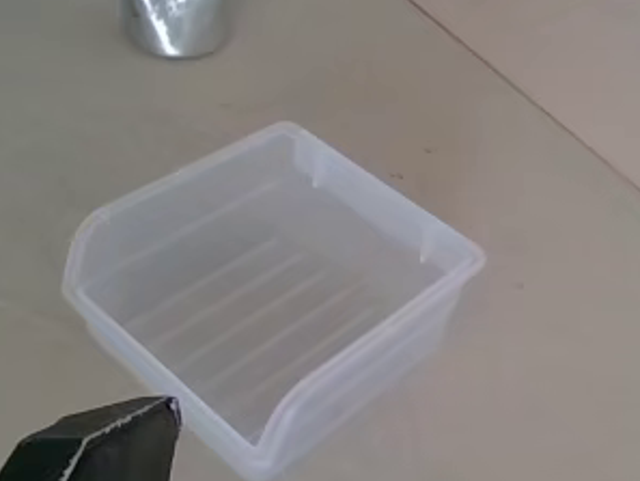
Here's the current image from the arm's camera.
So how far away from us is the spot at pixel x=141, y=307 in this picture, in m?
0.326 m
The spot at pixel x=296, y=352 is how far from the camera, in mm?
316 mm
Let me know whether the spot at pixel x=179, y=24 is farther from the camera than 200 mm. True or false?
True
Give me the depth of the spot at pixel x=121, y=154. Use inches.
15.4 in
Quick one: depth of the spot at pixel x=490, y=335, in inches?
13.1 in
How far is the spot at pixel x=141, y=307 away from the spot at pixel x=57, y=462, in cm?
25.6 cm
